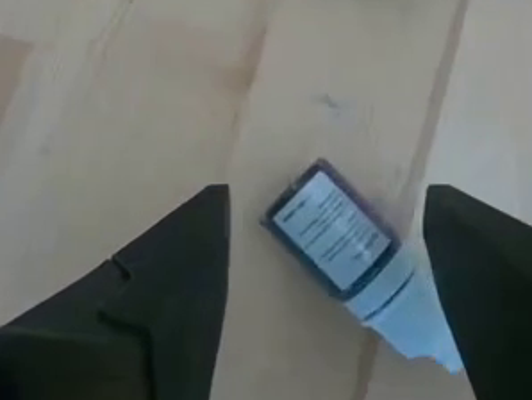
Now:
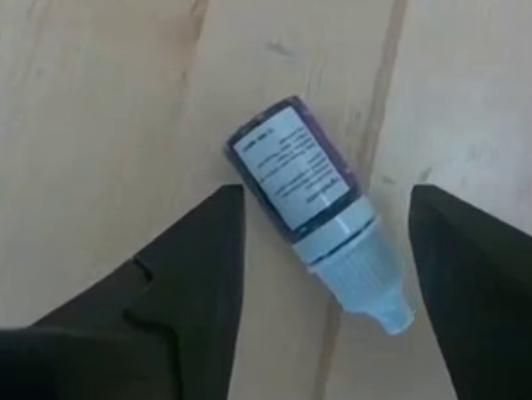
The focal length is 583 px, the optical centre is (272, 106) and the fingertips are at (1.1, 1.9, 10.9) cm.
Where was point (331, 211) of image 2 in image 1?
[376, 266]
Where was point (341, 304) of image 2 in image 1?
[399, 351]
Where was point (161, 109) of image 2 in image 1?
[210, 151]
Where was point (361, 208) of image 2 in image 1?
[403, 265]
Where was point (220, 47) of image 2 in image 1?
[272, 95]
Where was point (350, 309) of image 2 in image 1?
[407, 355]
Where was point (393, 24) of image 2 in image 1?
[439, 86]
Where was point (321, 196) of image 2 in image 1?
[365, 252]
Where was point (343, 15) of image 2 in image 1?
[391, 73]
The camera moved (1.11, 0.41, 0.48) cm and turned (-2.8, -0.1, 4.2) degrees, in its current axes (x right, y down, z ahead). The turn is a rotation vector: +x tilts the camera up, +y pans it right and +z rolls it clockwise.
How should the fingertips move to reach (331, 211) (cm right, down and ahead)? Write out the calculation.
In image 1: (376, 266)
Lens distortion: small
Without the rotation = (376, 266) rotated by (2.8, 0.1, -4.2) degrees = (386, 228)
Shift in x = 386 - 331 = 55 px
Pixels from centre = 386 - 272 = 114 px
Depth = (focal length × move right - pixels from centre × move ahead) / shift = (583 × 1.11 - 114 × 0.48) / 55 = (647.13 - 54.72) / 55 = 592.41 / 55 = 10.8 cm
Right of the camera = (x - centre x) × depth / focal length = (331 - 272) × 10.8 / 583 = 1.1 cm
Down from the camera = (y - centre y) × depth / focal length = (211 - 106) × 10.8 / 583 = 1.9 cm
Offset = (right, down, depth) - fingertips = (1.1, 1.9, 10.8) - (1.1, 1.9, 10.9) = (0.0, 0.0, -0.1) cm
If I closed now, would that point be between the fingertips? yes
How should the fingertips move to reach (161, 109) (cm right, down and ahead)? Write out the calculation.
In image 1: (210, 151)
Lens distortion: small
Without the rotation = (210, 151) rotated by (2.8, 0.1, -4.2) degrees = (214, 127)
Shift in x = 214 - 161 = 53 px
Pixels from centre = 214 - 272 = -58 px
Depth = (focal length × move right - pixels from centre × move ahead) / shift = (583 × 1.11 - (-58) × 0.48) / 53 = (647.13 - (-27.84)) / 53 = 674.97 / 53 = 12.7 cm
Right of the camera = (x - centre x) × depth / focal length = (161 - 272) × 12.7 / 583 = -2.4 cm
Down from the camera = (y - centre y) × depth / focal length = (109 - 106) × 12.7 / 583 = 0.1 cm
Offset = (right, down, depth) - fingertips = (-2.4, 0.1, 12.7) - (1.1, 1.9, 10.9) = (-3.5, -1.8, 1.8) cm
If I closed now, would that point be between the fingertips? no
